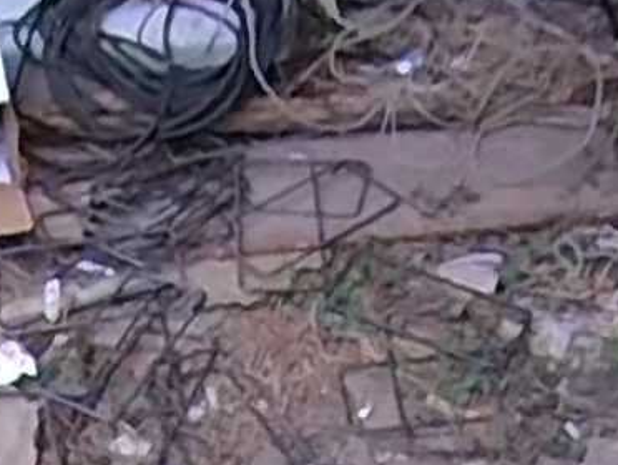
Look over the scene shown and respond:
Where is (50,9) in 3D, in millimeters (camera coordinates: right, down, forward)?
(-303, -262, 1441)

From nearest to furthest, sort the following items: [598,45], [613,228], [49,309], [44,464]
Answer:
[44,464] < [49,309] < [613,228] < [598,45]

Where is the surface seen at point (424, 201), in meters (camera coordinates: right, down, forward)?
(0.121, -0.032, 1.330)

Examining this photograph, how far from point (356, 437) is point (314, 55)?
21.29 inches

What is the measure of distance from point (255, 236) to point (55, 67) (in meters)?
0.315

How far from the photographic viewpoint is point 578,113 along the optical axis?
146.3 cm

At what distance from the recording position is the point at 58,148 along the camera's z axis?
1.345 m

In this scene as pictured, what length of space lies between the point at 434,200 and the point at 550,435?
0.324 metres

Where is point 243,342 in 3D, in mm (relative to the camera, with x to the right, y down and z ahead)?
(-64, 107, 1187)

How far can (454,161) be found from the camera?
1.384m

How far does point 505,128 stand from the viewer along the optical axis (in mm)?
1449

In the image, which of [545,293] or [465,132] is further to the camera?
[465,132]

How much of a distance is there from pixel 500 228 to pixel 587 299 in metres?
0.124

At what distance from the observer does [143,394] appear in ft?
3.699

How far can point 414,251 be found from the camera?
1282 mm

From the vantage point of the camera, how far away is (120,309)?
1.210 m

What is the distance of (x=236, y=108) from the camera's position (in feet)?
4.476

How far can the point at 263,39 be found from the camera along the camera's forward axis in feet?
4.757

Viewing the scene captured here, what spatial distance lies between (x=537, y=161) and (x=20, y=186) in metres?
0.566

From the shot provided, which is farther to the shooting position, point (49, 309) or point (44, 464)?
point (49, 309)

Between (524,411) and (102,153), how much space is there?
0.539 meters

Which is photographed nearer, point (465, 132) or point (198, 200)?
point (198, 200)

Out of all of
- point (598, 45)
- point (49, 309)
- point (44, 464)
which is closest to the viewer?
point (44, 464)
